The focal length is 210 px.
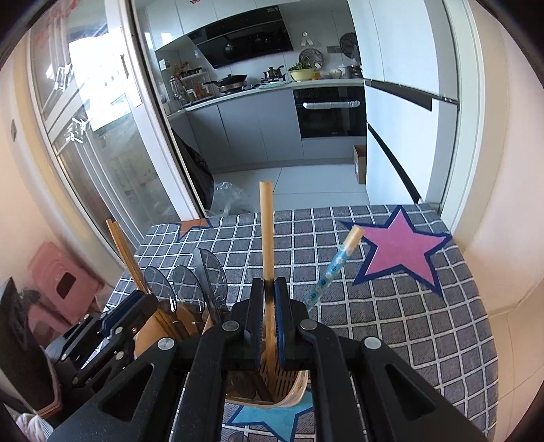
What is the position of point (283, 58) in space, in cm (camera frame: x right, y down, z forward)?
(17.4, -173.2, 155.1)

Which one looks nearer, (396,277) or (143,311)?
(143,311)

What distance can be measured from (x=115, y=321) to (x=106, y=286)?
135.8cm

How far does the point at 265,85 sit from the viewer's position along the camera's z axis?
4.811 ft

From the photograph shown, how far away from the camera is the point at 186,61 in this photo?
5.422ft

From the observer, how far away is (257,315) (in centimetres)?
8.7

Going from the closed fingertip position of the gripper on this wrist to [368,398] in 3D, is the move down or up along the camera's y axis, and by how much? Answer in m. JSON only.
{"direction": "down", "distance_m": 0.017}

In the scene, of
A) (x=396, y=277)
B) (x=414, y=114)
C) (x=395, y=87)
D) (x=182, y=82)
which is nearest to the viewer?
(x=396, y=277)

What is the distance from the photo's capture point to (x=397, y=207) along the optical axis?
1.331ft

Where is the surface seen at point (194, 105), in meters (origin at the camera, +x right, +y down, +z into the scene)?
(-0.673, -1.198, 1.631)

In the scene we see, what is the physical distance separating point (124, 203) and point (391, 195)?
3.331 feet

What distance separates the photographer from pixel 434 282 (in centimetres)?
25.7

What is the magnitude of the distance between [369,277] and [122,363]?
1.111ft

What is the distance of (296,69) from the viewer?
4.559 ft

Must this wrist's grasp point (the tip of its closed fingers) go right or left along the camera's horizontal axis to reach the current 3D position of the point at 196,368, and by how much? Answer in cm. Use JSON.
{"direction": "left", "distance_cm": 2.3}

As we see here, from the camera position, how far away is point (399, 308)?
250 millimetres

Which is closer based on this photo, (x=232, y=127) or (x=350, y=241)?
(x=350, y=241)

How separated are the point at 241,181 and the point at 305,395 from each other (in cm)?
183.2

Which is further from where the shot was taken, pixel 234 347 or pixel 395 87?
pixel 395 87

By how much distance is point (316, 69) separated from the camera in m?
1.490

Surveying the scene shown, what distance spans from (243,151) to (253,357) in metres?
1.999

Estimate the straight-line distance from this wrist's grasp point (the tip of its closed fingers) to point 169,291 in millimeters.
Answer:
107

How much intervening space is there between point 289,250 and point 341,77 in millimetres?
1869

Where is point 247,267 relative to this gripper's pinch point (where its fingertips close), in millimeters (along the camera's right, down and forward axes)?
(-35, 28, 253)

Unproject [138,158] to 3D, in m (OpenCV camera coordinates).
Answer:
(-0.428, -0.249, 0.577)

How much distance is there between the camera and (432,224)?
34.3 centimetres

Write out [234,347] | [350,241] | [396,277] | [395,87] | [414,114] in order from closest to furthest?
[234,347] < [350,241] < [396,277] < [414,114] < [395,87]
